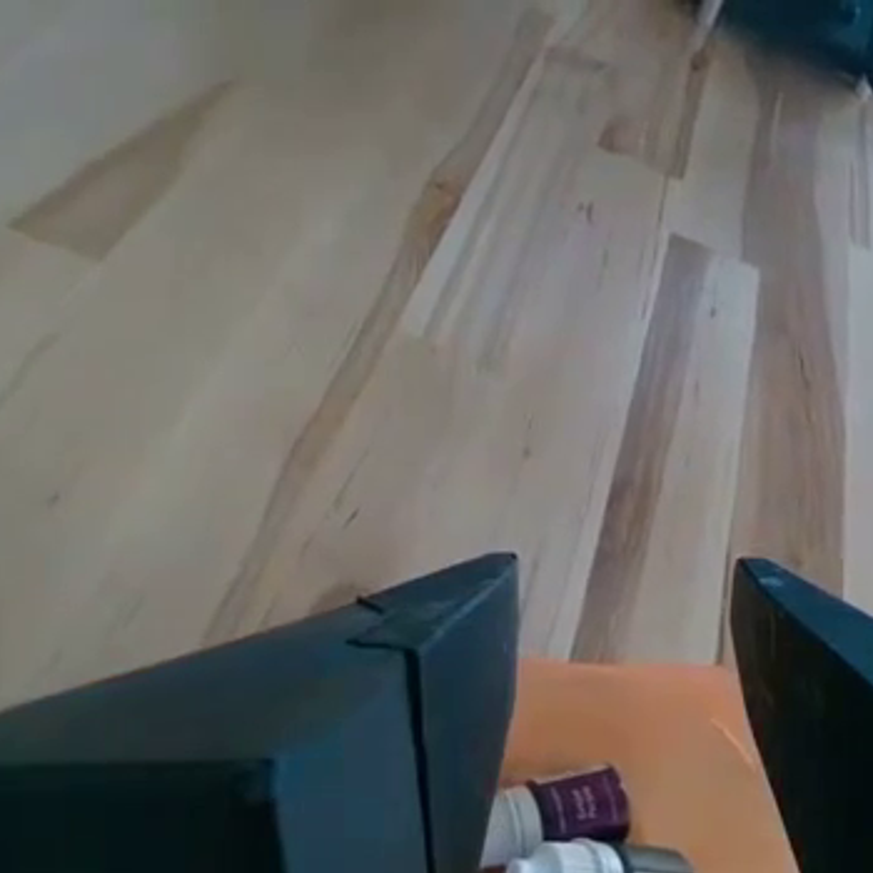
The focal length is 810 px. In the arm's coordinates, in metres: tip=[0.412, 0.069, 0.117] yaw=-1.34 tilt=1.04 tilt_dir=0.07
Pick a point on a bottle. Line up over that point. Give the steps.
Bottle: at (574, 806)
Going straight down, the gripper lands at: (472, 812)
Offset right in the picture ≈ 0.022 m
Offset up in the picture ≈ -0.001 m
Picture right, in the arm's axes = (cos(yaw), sin(yaw)) = (cos(-1.34), sin(-1.34)) = (0.229, -0.973)
Picture up, in the arm's axes = (-sin(yaw), cos(yaw)) = (0.973, 0.229)
Move = offset right * picture right + offset up * picture up = 0.022 * (0.229, -0.973) + (-0.001) * (0.973, 0.229) = (0.004, -0.022) m
New position = tip + move = (0.412, 0.069) + (0.004, -0.022) = (0.416, 0.047) m
Length of the move = sqrt(0.004^2 + (-0.022)^2) = 0.022 m
Already lined up (within 0.02 m)? 0.022 >= 0.02, so no
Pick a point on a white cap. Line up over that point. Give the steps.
White cap: at (512, 836)
Going straight down, the gripper lands at: (472, 812)
Offset right in the picture ≈ 0.007 m
Offset up in the picture ≈ -0.009 m
Picture right, in the arm's axes = (cos(yaw), sin(yaw)) = (cos(-1.34), sin(-1.34)) = (0.229, -0.973)
Picture up, in the arm's axes = (-sin(yaw), cos(yaw)) = (0.973, 0.229)
Move = offset right * picture right + offset up * picture up = 0.007 * (0.229, -0.973) + (-0.009) * (0.973, 0.229) = (-0.007, -0.009) m
New position = tip + move = (0.412, 0.069) + (-0.007, -0.009) = (0.405, 0.060) m
Length of the move = sqrt((-0.007)^2 + (-0.009)^2) = 0.011 m
Already lined up (within 0.02 m)? 0.011 < 0.02, so yes
